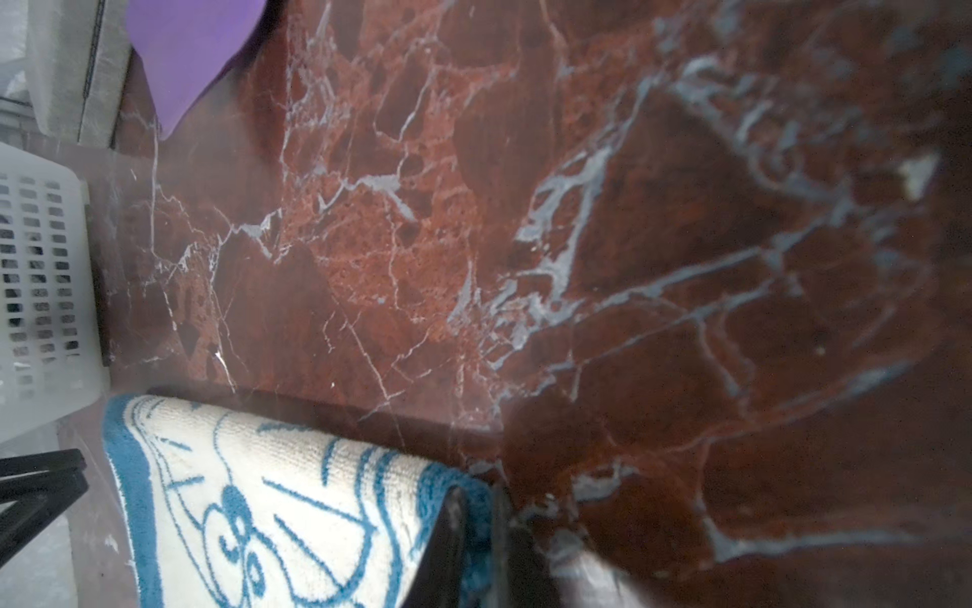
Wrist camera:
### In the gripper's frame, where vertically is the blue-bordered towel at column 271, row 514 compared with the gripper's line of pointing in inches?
2.5 in down.

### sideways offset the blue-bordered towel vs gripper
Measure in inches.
3.6 in left.

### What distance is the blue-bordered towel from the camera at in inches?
6.2 in.

